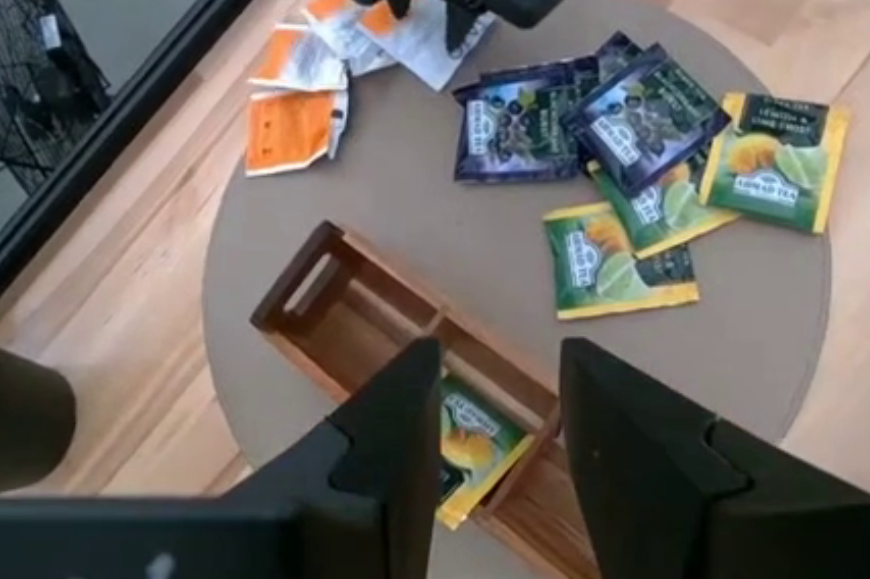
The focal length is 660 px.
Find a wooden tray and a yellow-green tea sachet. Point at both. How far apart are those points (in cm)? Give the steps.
Wooden tray: at (345, 308), depth ≈ 40.2 cm
Yellow-green tea sachet: at (775, 155), depth ≈ 36.0 cm
Gap in the image plane ≈ 25.7 cm
Depth gap = 40.2 − 36.0 = 4.2 cm
Total distance = √(gap in the image plane² + depth gap²) = √(25.7² + 4.2²) = 26.0 cm
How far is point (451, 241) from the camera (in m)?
0.41
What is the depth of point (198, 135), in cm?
48.4
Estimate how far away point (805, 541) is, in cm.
4.5
